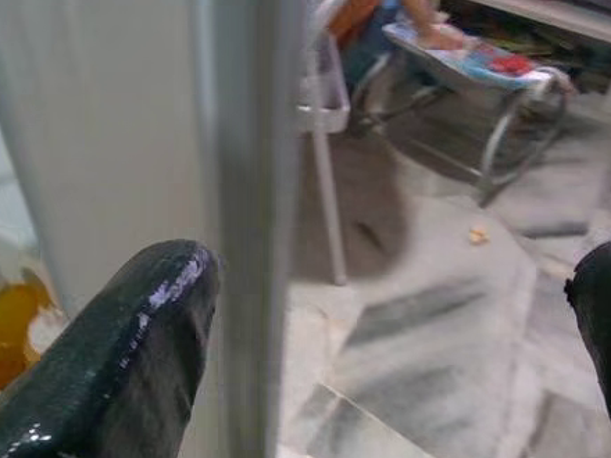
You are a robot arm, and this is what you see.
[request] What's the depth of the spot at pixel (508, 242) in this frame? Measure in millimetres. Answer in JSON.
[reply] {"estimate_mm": 1270}
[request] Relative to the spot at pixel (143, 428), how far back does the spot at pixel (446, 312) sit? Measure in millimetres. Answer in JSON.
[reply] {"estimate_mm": 1018}
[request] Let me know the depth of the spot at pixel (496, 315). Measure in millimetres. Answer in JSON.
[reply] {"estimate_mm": 1095}
